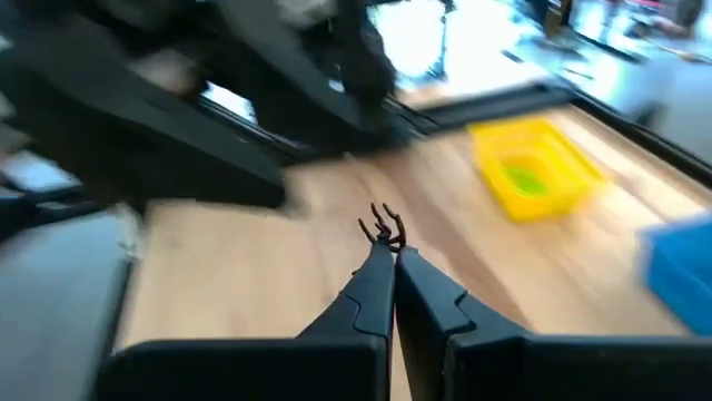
What depth does the camera see the spot at pixel (658, 85) at (centimeters)?

232.6

How much distance separates the camera from the spot at pixel (267, 196) (centimeters)?

9.7

Depth to the spot at pixel (76, 121), please. [centimeters]

9.9

Is the spot at pixel (231, 72) further back in the scene than the spot at pixel (609, 78)? True or false?

false

Now find how far the spot at pixel (267, 196) is from the spot at pixel (231, 72). [centimeters]

7.0

Say the depth of the spot at pixel (117, 27). [centimeters]

12.5

